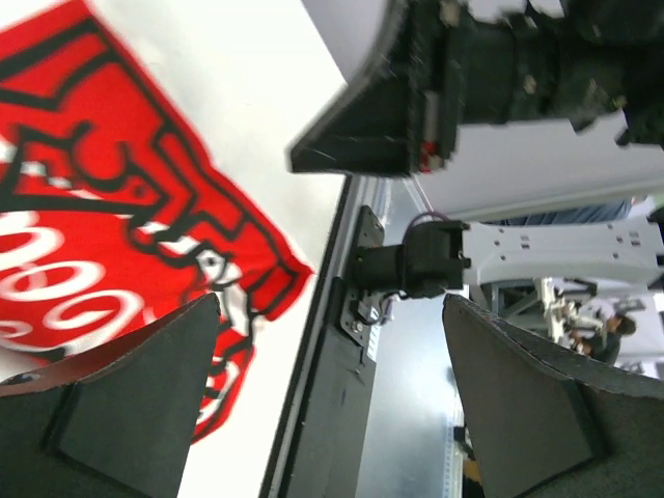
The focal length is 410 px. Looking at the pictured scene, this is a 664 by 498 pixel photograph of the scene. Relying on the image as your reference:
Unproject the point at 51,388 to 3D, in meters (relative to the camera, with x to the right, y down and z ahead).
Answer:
(-0.046, 0.021, 0.065)

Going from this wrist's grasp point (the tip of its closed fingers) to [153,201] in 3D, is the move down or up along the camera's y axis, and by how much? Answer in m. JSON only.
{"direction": "up", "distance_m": 0.050}

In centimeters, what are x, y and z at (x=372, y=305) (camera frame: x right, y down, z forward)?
(5.2, 6.8, 55.6)

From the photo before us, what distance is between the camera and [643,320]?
12.856ft

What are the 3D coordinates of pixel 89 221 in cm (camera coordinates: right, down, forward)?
(-13.1, -1.8, 21.6)

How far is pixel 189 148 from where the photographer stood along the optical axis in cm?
27.6

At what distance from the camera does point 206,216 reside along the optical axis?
11.21 inches

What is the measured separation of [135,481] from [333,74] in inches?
23.13

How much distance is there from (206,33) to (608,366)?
15.99 inches

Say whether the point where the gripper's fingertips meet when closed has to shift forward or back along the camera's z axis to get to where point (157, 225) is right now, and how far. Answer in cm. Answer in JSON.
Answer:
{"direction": "forward", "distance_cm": 10.1}

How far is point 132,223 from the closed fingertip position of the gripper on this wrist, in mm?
150

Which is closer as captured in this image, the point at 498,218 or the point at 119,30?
the point at 119,30

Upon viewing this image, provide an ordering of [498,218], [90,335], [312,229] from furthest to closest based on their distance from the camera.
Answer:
[498,218], [312,229], [90,335]

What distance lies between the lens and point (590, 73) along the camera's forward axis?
0.225m

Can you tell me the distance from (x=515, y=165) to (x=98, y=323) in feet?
2.408

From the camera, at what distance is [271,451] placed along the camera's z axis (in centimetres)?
37.8

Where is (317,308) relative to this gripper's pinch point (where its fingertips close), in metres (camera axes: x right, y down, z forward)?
(-0.018, 0.045, 0.325)

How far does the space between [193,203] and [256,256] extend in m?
0.069

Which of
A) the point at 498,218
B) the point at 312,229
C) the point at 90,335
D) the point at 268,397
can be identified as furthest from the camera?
the point at 498,218

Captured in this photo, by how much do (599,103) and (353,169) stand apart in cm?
14.9

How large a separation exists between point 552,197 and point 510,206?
0.248 ft

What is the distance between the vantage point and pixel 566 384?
0.231 ft

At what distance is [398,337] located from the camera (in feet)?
2.126

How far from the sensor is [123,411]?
0.270ft

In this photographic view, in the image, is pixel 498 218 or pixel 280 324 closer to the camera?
pixel 280 324

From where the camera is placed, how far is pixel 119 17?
11.65 inches
